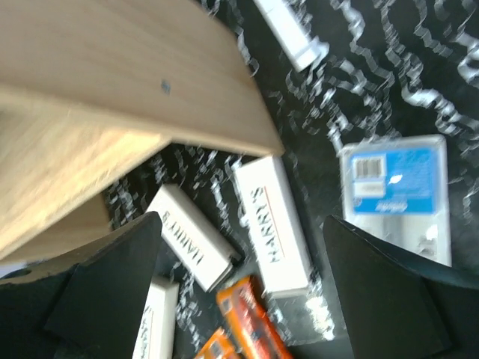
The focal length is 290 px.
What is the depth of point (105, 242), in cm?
10.1
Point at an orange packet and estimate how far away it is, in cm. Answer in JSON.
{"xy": [253, 329], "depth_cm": 39.1}
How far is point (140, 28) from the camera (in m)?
0.238
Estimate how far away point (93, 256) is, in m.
0.089
